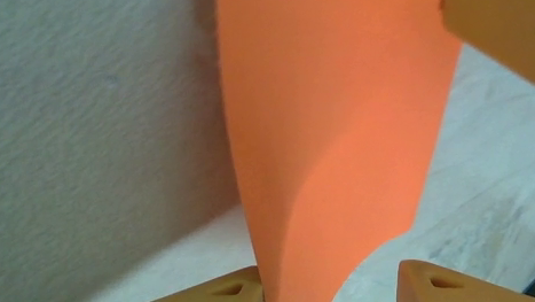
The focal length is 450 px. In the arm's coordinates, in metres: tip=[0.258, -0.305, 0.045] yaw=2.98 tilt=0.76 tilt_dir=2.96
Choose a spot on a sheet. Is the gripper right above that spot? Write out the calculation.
Sheet: pixel (333, 75)
Where the gripper would land: (256, 219)
Offset right in the picture ≈ 0.026 m
Offset up in the picture ≈ 0.032 m
Picture right, in the arm's axes = (cos(yaw), sin(yaw)) = (cos(2.98), sin(2.98)) = (-0.987, 0.161)
Picture up, in the arm's axes = (-sin(yaw), cos(yaw)) = (-0.161, -0.987)
Move = offset right · picture right + offset up · picture up = 0.026 · (-0.987, 0.161) + 0.032 · (-0.161, -0.987) = (-0.031, -0.027) m
New position = tip + move = (0.258, -0.305) + (-0.031, -0.027) = (0.227, -0.332) m
Length of the move = √((-0.031)² + (-0.027)²) = 0.041 m
Lined up (within 0.02 m)? 0.041 ≥ 0.02, so no
